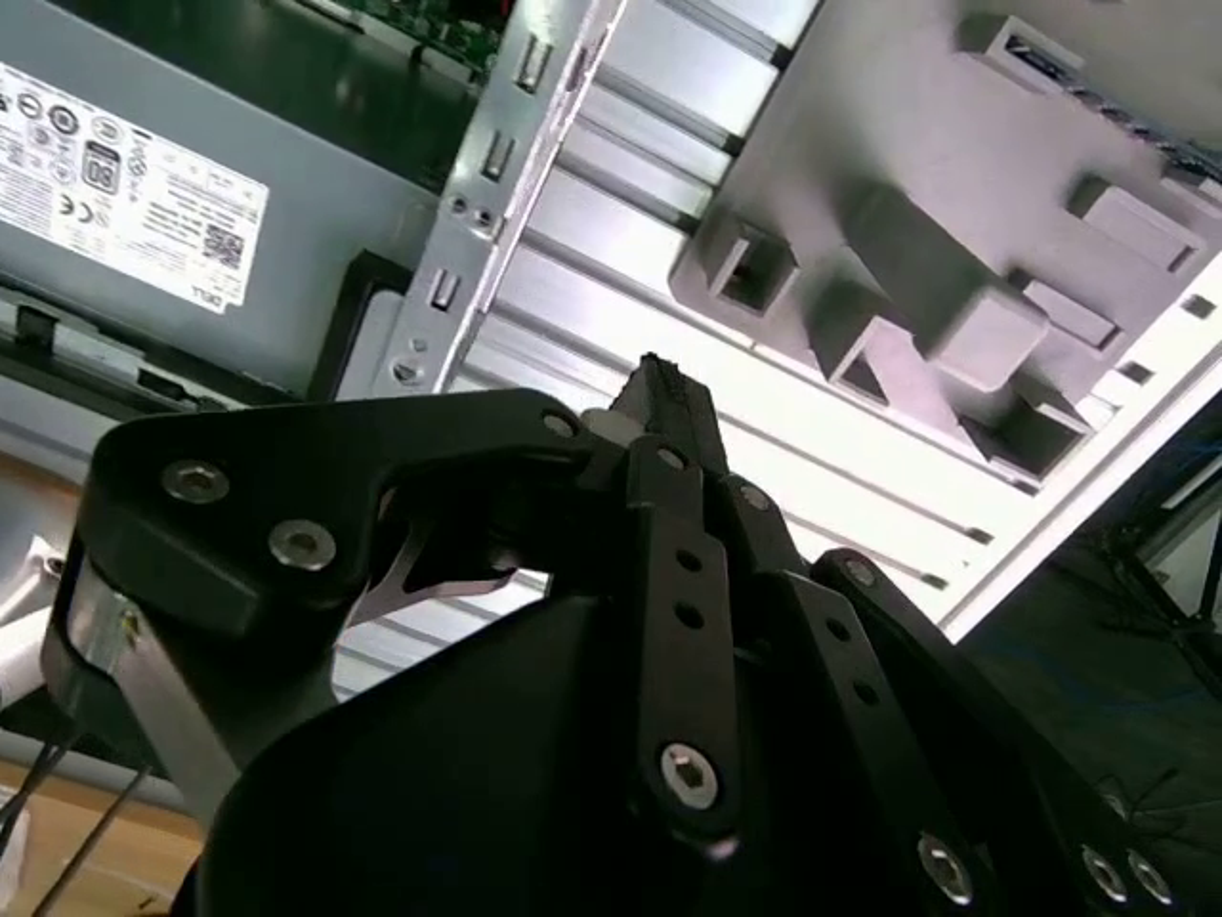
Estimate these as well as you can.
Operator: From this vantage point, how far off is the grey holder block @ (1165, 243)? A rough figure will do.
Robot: 13in
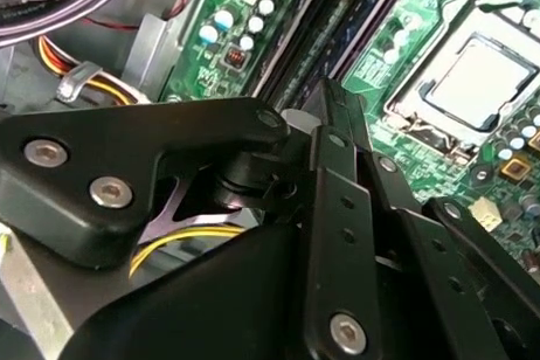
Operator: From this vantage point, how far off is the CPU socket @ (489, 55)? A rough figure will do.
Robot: 8in
